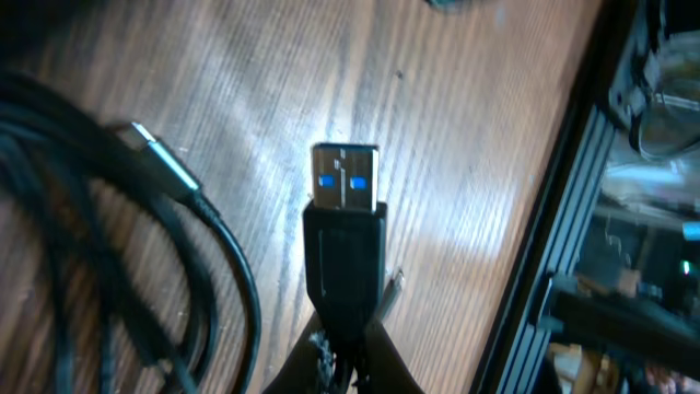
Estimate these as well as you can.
depth diff pixel [393, 172] - pixel [158, 56] = 0.071 m
distance from camera to pixel [376, 347] = 0.069 m
camera-nearest of pixel [441, 294] and pixel [408, 212] = pixel [408, 212]
more distant of pixel [245, 221] / pixel [391, 165] = pixel [391, 165]
